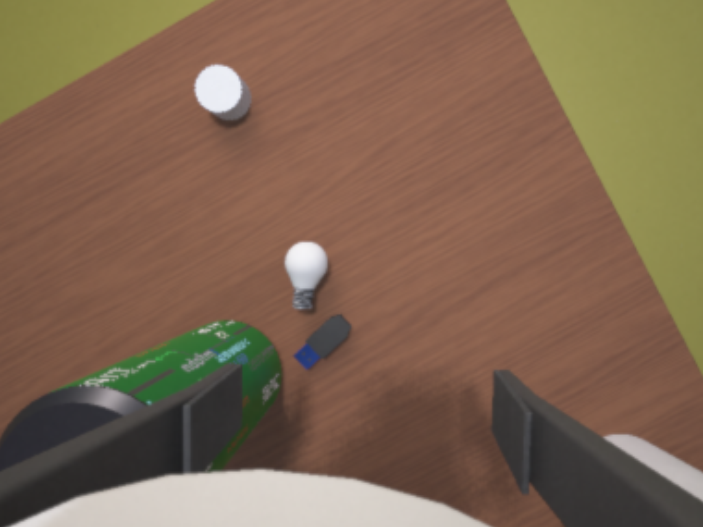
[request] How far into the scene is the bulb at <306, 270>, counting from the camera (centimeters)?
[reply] Approximately 23.6 cm
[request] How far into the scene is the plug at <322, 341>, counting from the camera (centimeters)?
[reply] Approximately 25.2 cm
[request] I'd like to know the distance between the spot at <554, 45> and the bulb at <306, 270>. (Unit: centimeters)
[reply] Approximately 93.7 cm
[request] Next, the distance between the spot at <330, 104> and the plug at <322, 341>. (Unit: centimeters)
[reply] Approximately 14.3 cm
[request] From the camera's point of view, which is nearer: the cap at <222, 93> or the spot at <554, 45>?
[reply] The cap at <222, 93>
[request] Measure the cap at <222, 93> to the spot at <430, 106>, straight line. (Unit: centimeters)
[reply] Approximately 11.9 cm
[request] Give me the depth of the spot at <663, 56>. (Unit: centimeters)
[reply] Approximately 84.0 cm
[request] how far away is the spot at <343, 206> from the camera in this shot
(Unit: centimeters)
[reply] Approximately 25.5 cm
